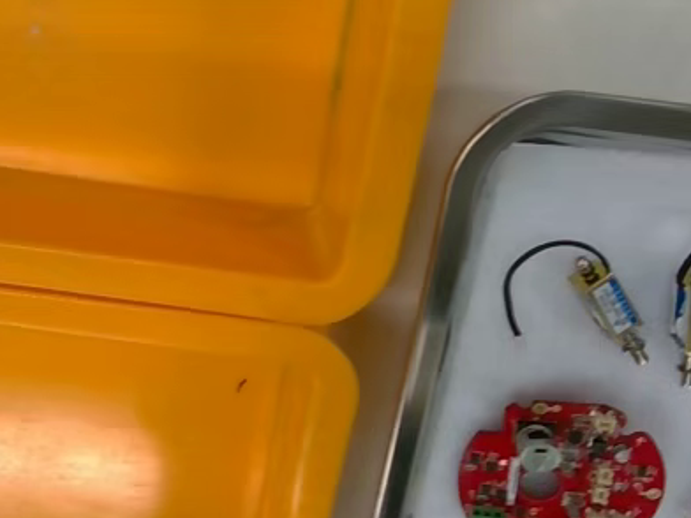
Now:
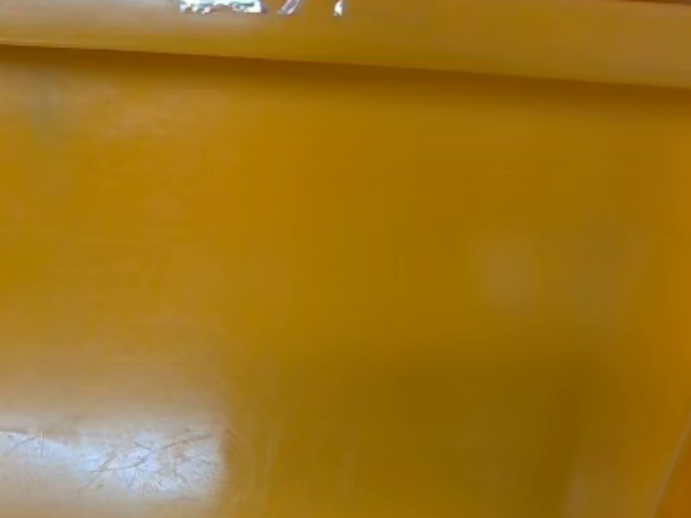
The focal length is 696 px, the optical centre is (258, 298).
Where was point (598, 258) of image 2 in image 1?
[169, 394]
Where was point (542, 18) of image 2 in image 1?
out of view
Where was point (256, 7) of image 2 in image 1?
out of view
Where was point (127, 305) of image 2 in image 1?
out of view
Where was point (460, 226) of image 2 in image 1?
[69, 368]
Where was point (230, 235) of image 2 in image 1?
out of view
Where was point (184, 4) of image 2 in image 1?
out of view
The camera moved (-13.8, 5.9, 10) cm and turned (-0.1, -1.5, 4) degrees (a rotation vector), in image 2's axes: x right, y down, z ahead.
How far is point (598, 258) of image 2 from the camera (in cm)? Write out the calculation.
Match in image 1: (169, 394)
Lens distortion: small
Corrected for the turn = (169, 394) rotated by (0.1, 1.5, -4) degrees = (194, 398)
Parallax in x = 194 - 598 = -404 px
Pixels from centre = 194 - 258 = -64 px
Depth = (focal length * move right - pixels from centre * move ahead) / parallax = (696 * (-13.8) - (-64) * 10) / (-404) = (-9604.8 - (-640)) / (-404) = -8964.8 / (-404) = 22.2 cm
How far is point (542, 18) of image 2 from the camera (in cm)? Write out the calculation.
Match in image 1: out of view, so can't triangulate
Estimated depth ~ 13.1 cm
